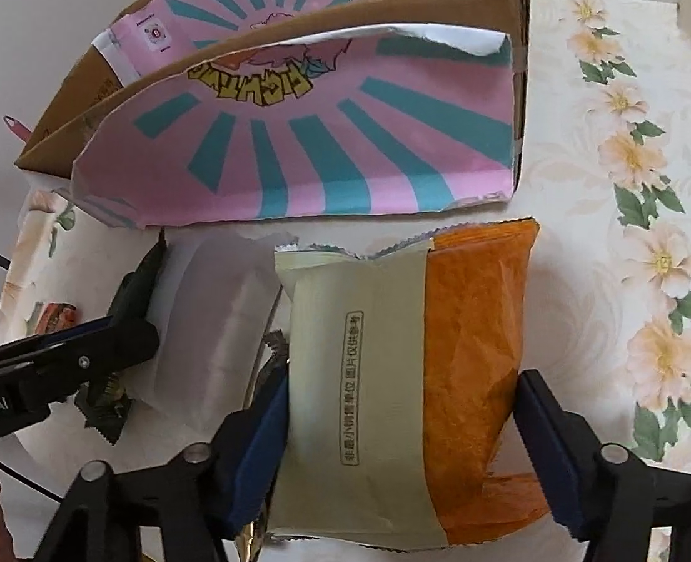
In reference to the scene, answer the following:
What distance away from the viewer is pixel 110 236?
0.874 feet

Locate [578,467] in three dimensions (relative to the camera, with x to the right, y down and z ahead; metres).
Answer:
(0.048, 0.040, 0.063)

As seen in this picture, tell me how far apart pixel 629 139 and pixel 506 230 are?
0.104 m

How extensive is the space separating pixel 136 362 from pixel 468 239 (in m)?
0.143

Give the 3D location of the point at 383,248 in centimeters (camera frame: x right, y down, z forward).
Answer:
(1.7, -1.5, 17.0)

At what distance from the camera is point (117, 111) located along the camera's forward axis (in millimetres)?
129

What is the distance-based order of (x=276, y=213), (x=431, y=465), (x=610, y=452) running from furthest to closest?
(x=276, y=213)
(x=431, y=465)
(x=610, y=452)

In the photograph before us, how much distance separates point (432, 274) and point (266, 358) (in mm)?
96

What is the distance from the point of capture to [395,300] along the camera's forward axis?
10.8cm

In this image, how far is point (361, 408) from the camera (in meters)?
0.098

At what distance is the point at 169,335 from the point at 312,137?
0.102 m

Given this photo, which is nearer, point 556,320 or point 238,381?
point 556,320

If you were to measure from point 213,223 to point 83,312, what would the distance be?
0.143m

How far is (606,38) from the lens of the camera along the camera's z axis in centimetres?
17.1

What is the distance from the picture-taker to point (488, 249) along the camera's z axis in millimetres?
113

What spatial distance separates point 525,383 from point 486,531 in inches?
1.89

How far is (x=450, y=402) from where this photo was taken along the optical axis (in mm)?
93

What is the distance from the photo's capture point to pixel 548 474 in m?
0.074

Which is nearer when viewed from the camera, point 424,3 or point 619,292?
point 424,3

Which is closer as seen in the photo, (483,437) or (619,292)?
(483,437)

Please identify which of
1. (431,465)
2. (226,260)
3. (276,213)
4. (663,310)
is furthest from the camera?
(276,213)

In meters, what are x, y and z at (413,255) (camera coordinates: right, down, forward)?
(0.020, -0.008, 0.115)

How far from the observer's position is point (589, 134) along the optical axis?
0.154m
